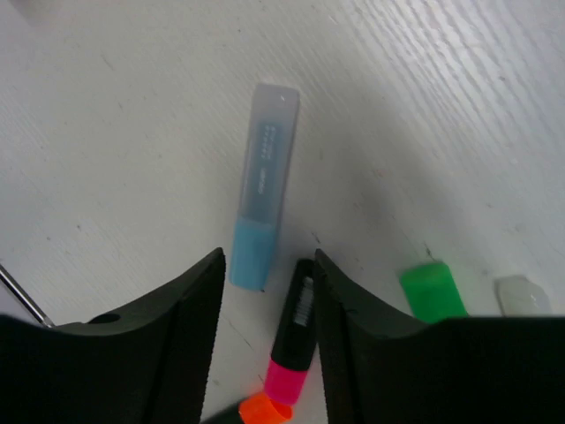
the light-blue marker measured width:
2.4 cm
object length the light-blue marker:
11.6 cm
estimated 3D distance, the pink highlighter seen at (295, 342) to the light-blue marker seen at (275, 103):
14.2 cm
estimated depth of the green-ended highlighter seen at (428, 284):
18.1 cm
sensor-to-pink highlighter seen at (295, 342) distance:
21.6 cm
